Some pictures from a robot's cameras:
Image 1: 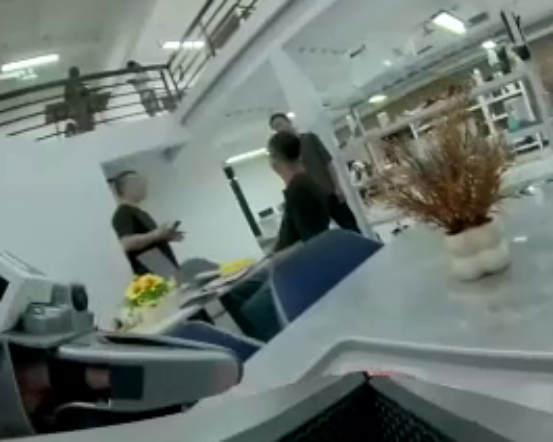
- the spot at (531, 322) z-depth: 0.26 m.
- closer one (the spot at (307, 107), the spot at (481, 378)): The spot at (481, 378).
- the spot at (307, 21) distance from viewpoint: 2.63 m.
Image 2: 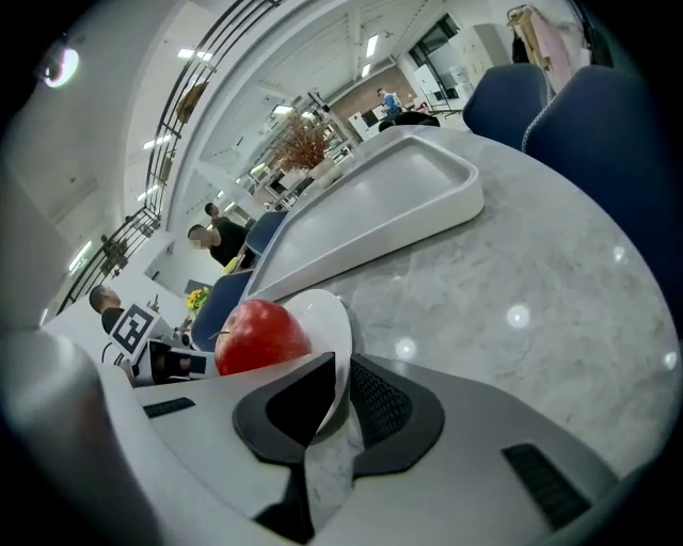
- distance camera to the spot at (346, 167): 0.56 m.
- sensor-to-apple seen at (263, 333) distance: 0.10 m.
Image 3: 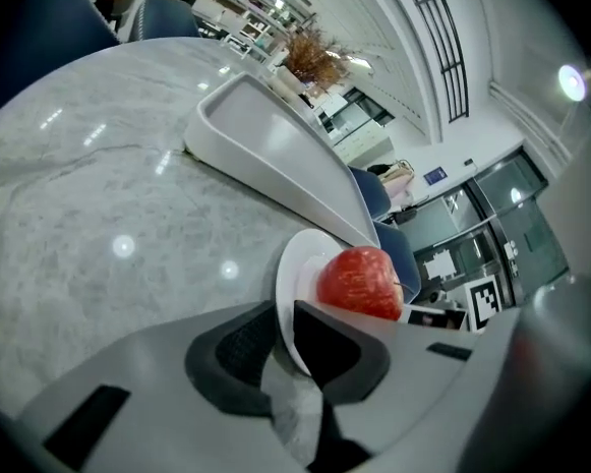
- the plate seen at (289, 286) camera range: 0.12 m.
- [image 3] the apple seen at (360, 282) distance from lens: 0.11 m.
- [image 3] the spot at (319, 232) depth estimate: 0.18 m.
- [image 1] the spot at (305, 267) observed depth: 0.78 m.
